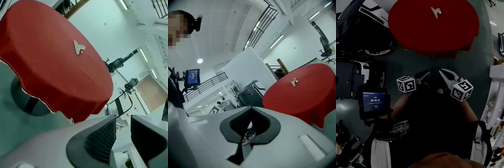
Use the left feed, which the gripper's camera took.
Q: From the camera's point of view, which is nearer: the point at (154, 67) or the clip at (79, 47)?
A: The clip at (79, 47)
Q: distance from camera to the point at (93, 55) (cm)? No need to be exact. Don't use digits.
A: Eighty-nine centimetres
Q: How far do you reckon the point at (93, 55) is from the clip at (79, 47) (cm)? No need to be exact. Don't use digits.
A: Twenty-nine centimetres
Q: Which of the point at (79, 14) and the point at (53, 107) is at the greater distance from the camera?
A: The point at (79, 14)
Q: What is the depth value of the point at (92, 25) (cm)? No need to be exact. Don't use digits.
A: Three hundred thirty-three centimetres
